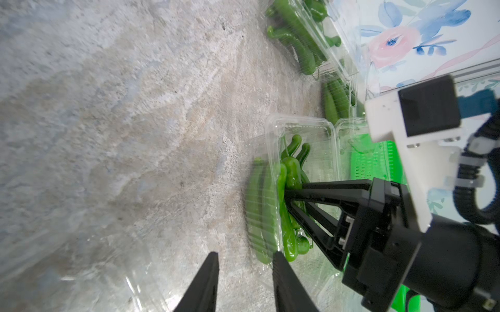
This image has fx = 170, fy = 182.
Operator: gripper axis vs the pepper-filled container at pixel (264, 228): inside 3 cm?
(a) Yes (b) No
Robot: (b)
Operator: does the pepper at pixel (280, 34) fall within 50 cm of gripper tips
(a) Yes (b) No
Robot: (a)
Operator: How far ahead of the fingertips, along the approach axis, is the pepper-filled container at pixel (264, 228)?
(a) 14 cm (b) 9 cm (c) 6 cm (d) 22 cm
Robot: (c)
